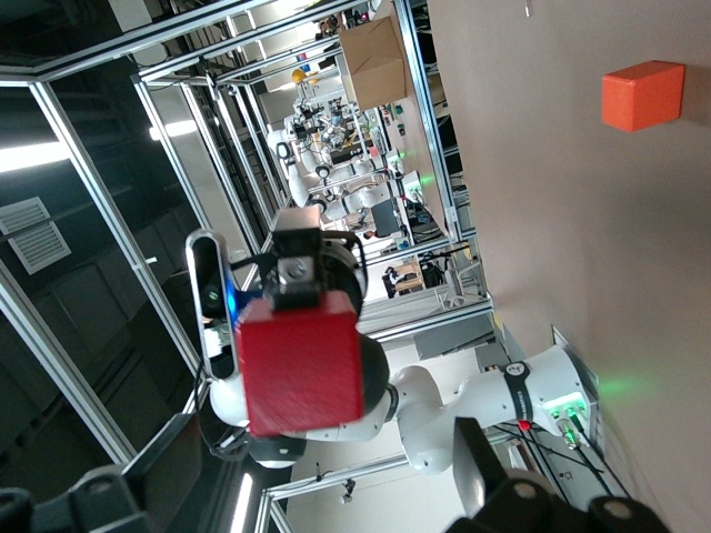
Of pixel [693, 332] and pixel [393, 82], the camera is closer to pixel [693, 332].
The z-distance from the camera to pixel [43, 97] is 1.239 m.
For pixel [537, 170] versus pixel [671, 356], the deeper object is pixel [537, 170].
From the lens, pixel [316, 250] is about 0.280 m away.
From where the picture was taken, pixel [254, 348] is about 0.232 m away.
Pixel [316, 250] lies at a distance from pixel [393, 82] of about 1.920 m.
Pixel [537, 170] and pixel [254, 348] sit about 0.728 m from each other.
